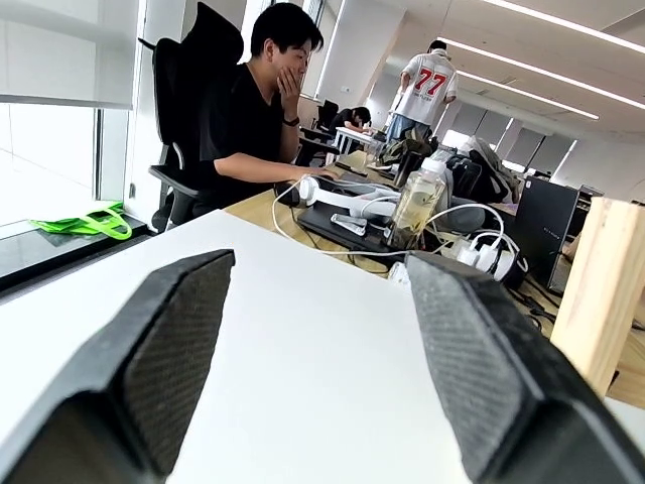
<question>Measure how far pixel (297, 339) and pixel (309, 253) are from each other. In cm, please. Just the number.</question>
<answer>23.2</answer>
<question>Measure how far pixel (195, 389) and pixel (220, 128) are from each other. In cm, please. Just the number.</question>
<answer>110.1</answer>
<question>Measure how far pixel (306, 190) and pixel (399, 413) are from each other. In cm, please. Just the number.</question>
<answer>55.2</answer>
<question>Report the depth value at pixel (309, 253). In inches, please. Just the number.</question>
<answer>21.8</answer>
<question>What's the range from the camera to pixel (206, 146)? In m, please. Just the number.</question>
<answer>1.054</answer>
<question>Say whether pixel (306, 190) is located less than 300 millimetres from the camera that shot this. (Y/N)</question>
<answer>N</answer>
